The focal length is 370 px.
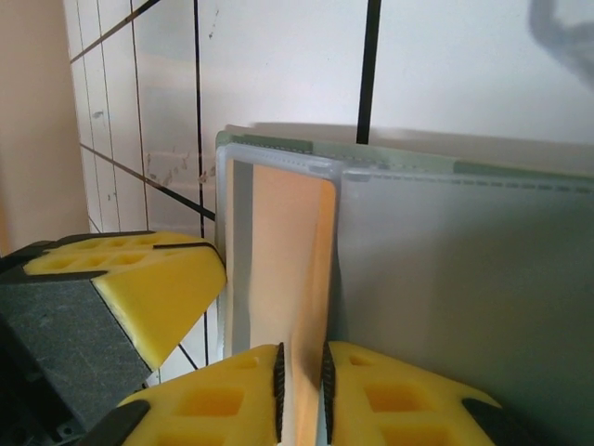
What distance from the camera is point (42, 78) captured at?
47.8 centimetres

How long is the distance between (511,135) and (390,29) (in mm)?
35

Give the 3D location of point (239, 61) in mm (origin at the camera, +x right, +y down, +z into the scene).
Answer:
(-20, -58, 128)

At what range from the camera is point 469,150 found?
0.219 ft

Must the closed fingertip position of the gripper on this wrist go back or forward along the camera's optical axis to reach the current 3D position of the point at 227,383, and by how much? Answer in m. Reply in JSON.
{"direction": "back", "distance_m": 0.023}

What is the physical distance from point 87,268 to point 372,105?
0.10 metres

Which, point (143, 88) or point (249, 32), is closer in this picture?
point (249, 32)

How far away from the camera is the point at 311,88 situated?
0.10 m

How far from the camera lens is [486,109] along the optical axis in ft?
0.21

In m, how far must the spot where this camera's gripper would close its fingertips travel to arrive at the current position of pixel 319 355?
0.007

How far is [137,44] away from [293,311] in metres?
0.20

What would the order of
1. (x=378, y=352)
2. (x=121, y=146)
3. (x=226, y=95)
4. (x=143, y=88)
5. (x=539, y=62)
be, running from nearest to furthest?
(x=539, y=62), (x=378, y=352), (x=226, y=95), (x=143, y=88), (x=121, y=146)

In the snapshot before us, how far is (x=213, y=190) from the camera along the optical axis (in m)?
0.16

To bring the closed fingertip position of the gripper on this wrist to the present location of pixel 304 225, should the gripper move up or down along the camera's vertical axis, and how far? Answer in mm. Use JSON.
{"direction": "up", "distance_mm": 35}

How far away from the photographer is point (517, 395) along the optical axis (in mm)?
61

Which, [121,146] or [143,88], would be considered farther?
[121,146]

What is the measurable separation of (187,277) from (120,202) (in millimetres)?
238

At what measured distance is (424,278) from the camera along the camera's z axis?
7.3cm

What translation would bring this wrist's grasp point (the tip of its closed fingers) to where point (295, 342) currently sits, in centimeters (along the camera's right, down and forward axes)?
(-0.2, 0.0, 1.8)

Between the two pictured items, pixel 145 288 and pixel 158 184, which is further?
pixel 158 184

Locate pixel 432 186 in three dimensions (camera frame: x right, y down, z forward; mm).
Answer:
(26, -8, 70)

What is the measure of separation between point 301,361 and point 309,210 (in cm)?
4.5

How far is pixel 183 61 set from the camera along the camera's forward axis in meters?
0.17

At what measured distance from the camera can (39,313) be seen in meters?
0.11

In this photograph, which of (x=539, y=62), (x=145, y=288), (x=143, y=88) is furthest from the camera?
(x=143, y=88)

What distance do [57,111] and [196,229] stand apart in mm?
442

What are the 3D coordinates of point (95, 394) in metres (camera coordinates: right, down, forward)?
(-0.065, 0.054, 0.117)
